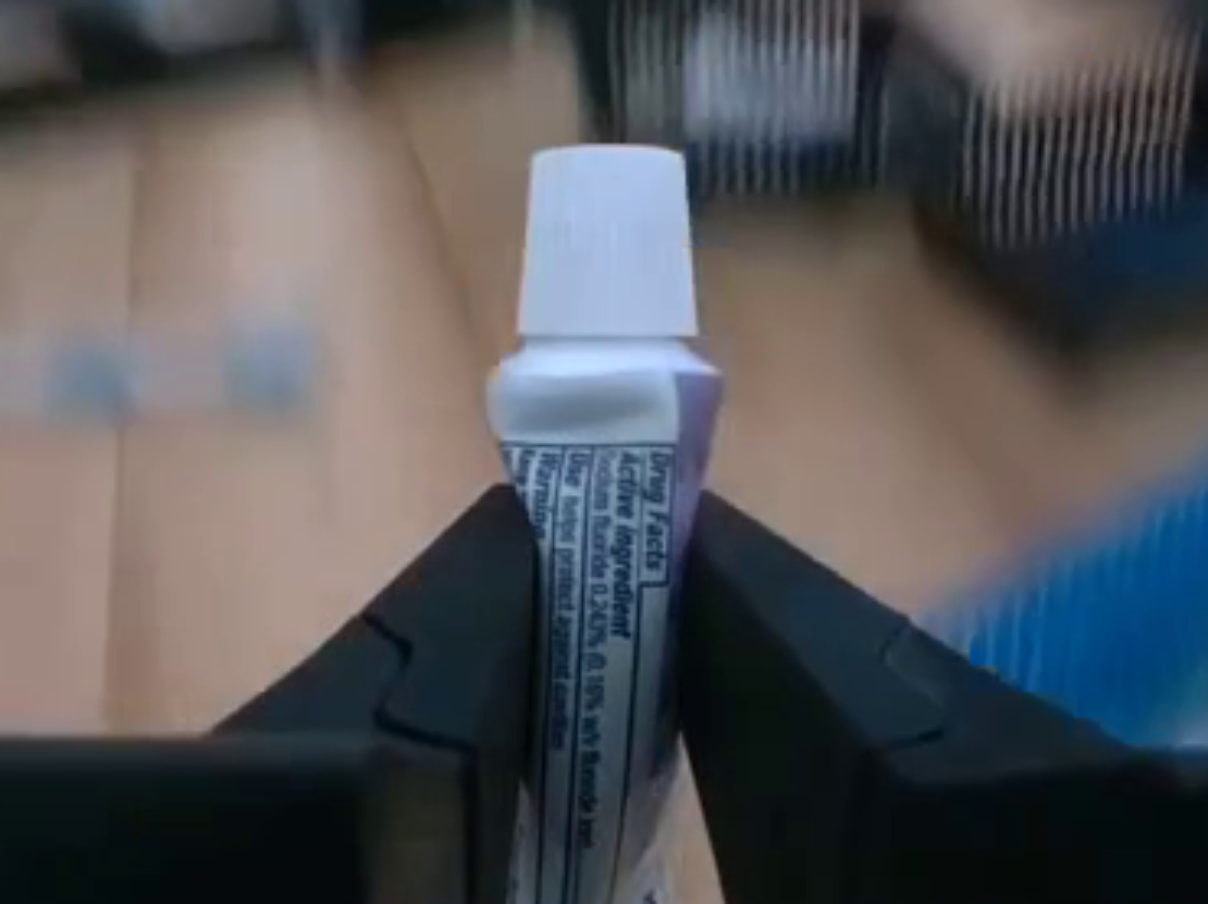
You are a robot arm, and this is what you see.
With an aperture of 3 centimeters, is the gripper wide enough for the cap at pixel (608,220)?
yes
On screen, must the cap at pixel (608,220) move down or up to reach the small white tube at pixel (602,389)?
down
